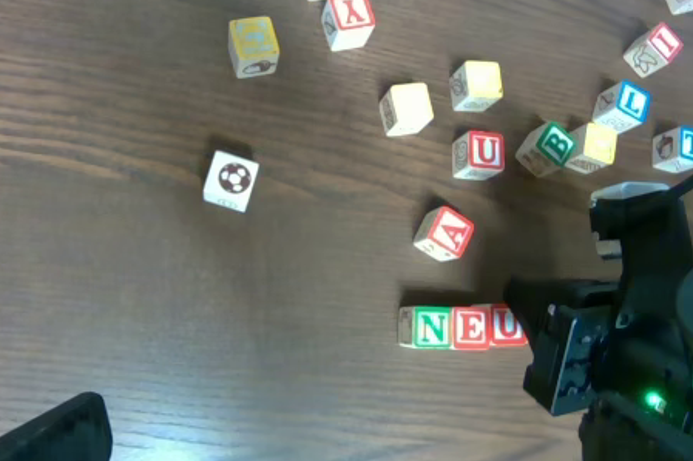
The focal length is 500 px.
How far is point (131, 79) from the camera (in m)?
0.362
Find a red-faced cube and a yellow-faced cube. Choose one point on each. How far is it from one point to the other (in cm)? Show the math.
Red-faced cube: at (480, 147), depth ≈ 38.9 cm
Yellow-faced cube: at (253, 45), depth ≈ 35.5 cm
Offset across the image ≈ 18.3 cm
Depth offset = 38.9 - 35.5 = 3.4 cm
Distance = √(offset across the image² + depth offset²) = √(18.3² + 3.4²) = 18.6 cm
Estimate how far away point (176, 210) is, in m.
0.356
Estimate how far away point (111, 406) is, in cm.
32.8
